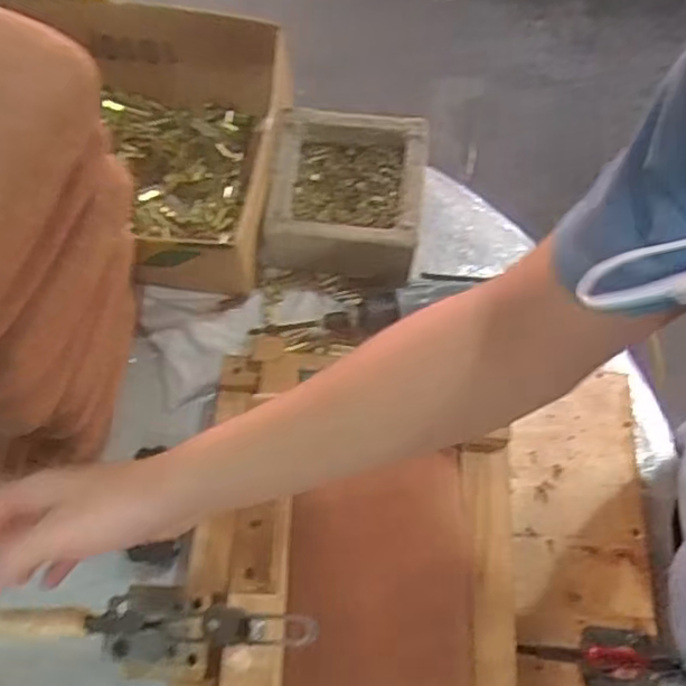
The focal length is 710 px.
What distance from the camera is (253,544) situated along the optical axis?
0.541 metres

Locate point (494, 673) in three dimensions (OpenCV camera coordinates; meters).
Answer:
(0.128, 0.281, 0.589)

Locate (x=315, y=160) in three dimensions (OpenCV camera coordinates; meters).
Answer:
(-0.033, -0.206, 0.817)

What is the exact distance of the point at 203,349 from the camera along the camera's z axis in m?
0.739

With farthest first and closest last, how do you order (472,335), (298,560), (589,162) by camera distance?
(589,162)
(298,560)
(472,335)

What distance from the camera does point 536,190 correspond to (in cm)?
176.3

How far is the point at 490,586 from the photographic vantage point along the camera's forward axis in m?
0.617

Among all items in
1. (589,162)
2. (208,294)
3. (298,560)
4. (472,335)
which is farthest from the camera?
(589,162)

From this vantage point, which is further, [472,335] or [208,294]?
[208,294]

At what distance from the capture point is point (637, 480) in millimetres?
689

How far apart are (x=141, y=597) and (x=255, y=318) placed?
0.324 meters

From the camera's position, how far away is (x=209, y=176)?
83.3 centimetres

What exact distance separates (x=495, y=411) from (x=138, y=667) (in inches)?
13.30

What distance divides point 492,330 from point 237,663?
11.99 inches

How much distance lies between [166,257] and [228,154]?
20.0 cm

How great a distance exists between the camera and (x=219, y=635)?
1.448 feet

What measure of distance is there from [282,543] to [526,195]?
140.9 centimetres

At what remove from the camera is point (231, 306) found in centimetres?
78.5

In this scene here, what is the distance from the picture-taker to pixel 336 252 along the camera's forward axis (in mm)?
756

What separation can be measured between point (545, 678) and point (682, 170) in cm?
48.3

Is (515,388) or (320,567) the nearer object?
(515,388)

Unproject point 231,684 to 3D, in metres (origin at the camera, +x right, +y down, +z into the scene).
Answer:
(-0.082, 0.251, 0.503)

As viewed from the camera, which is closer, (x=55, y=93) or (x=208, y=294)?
(x=55, y=93)
